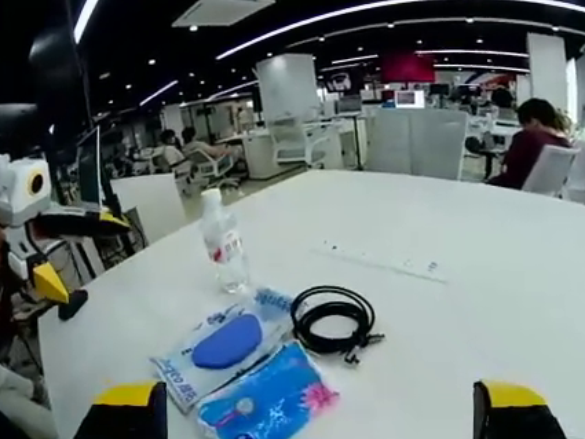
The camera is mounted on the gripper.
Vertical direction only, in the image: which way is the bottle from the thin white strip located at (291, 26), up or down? Down.
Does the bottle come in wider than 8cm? No.
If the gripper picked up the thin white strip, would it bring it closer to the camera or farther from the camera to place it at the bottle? Closer.
